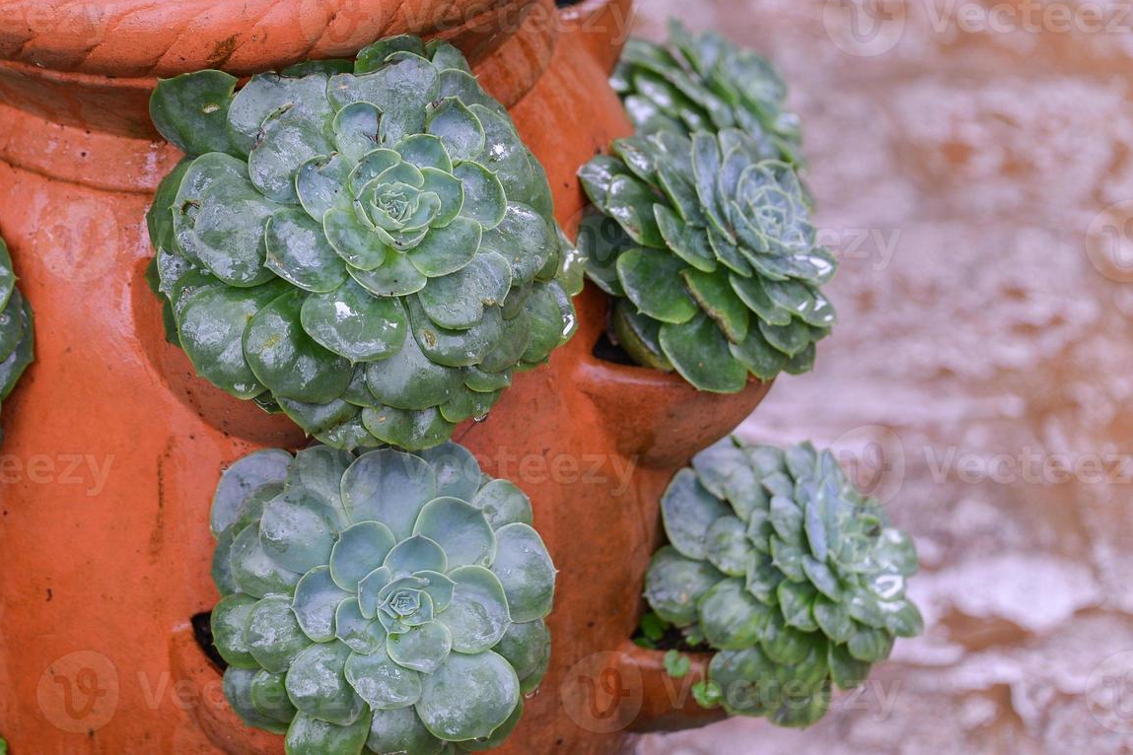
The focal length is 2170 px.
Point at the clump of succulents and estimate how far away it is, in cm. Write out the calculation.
Location: (356, 242)
Edge pixels: (154, 118), (547, 356)
Size in pixels = √((547 - 154)² + (356 - 118)²) = 459 px
Actual size ≈ 14.0 cm
Distance from the camera = focal length × actual size / size in pixels = 2170 × 14.0 / 459 = 66.2 cm
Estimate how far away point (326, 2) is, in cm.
67.4
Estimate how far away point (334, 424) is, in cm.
66.6
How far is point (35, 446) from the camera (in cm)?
74.3
